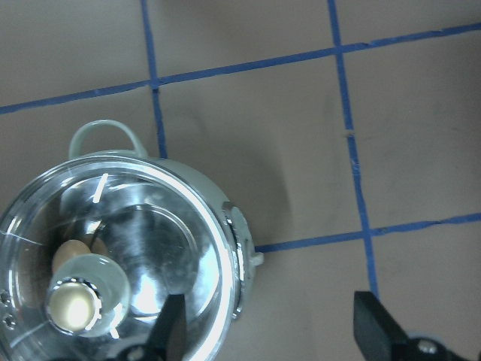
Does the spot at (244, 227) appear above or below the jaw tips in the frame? above
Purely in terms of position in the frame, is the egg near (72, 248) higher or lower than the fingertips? higher
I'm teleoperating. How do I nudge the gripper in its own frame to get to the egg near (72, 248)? left: 20.4 cm / down: 4.0 cm / forward: 23.0 cm
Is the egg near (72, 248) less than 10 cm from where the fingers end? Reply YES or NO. NO
